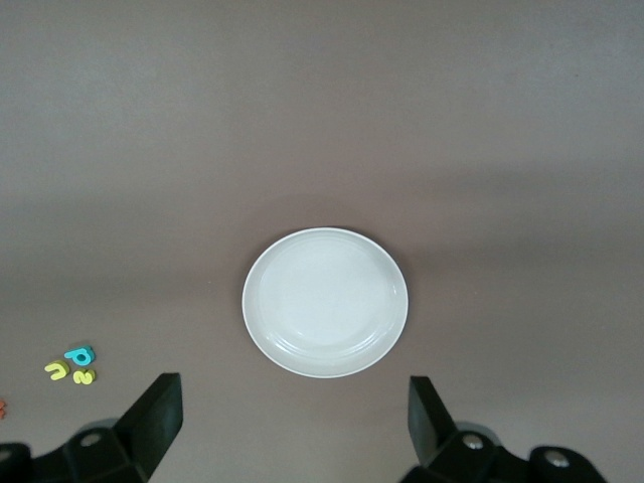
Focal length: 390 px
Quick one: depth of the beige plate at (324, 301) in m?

0.486 m.

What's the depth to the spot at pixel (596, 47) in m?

0.403 m.

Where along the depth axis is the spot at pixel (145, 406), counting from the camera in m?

0.123 m.

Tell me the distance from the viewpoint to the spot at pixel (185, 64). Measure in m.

0.409 m.

